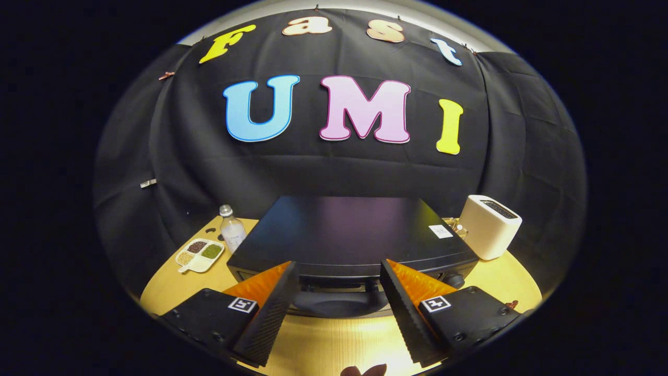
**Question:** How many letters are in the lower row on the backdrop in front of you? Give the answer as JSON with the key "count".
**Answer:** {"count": 3}

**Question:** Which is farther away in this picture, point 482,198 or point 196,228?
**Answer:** point 196,228

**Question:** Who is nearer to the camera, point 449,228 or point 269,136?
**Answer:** point 449,228

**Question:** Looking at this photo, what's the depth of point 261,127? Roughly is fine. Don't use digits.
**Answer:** fifty-five centimetres

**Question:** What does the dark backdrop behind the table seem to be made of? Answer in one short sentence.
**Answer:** It seems to be made of fabric.

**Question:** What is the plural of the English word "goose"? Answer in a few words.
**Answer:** The plural is "geese".

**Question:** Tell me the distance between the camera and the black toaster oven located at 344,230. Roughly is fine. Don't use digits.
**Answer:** twenty-three centimetres

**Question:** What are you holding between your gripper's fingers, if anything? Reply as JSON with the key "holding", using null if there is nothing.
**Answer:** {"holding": null}

